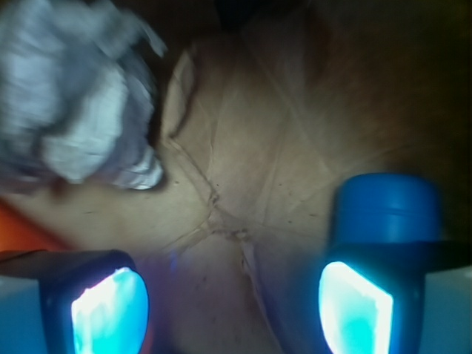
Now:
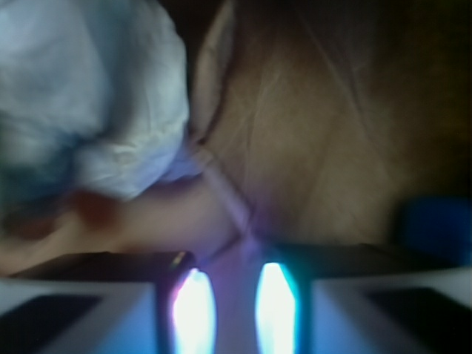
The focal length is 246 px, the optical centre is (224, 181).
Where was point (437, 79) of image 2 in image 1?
[356, 91]
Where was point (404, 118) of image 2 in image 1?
[335, 123]
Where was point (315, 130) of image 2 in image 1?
[265, 134]
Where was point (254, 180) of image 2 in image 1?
[219, 170]
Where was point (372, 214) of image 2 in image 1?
[315, 199]
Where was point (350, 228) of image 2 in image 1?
[297, 210]
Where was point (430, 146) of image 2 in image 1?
[358, 144]
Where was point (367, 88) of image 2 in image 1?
[304, 102]
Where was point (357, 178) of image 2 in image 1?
[301, 170]
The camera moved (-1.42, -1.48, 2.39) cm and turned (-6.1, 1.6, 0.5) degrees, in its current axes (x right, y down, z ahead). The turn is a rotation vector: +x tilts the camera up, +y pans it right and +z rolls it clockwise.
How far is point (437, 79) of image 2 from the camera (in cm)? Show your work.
Match in image 1: (356, 91)
Lens distortion: too large to triangulate
Estimated depth ≈ 6.5 cm
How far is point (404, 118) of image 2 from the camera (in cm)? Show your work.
Match in image 1: (335, 123)
Lens distortion: too large to triangulate
Estimated depth ≈ 7.3 cm
